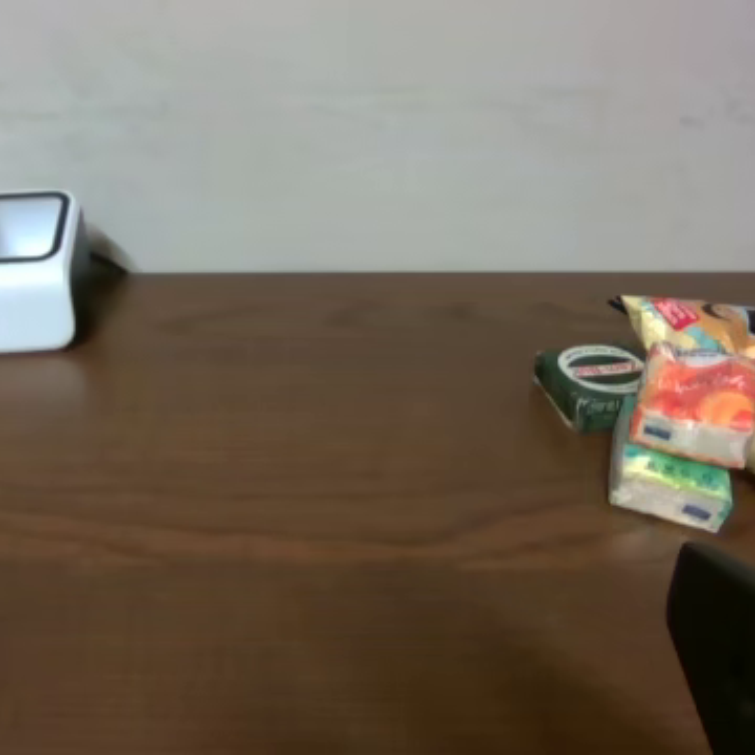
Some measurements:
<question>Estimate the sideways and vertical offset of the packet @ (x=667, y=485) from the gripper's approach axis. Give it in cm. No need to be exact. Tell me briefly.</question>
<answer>It's 18 cm right and 12 cm down.</answer>
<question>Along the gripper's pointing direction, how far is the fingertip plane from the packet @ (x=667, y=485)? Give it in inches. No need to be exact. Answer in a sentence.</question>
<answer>The forward offset of the packet @ (x=667, y=485) from the gripper's fingertips along the approach axis is 8 in.</answer>
